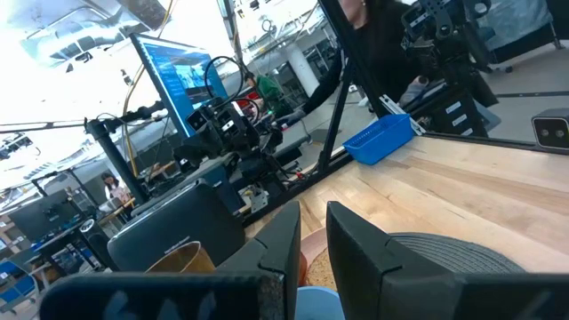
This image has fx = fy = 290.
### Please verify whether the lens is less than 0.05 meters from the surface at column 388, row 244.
nope

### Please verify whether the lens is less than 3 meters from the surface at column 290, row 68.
nope

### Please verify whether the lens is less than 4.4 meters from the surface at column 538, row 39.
yep

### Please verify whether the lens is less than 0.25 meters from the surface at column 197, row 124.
nope

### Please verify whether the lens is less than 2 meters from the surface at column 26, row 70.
nope

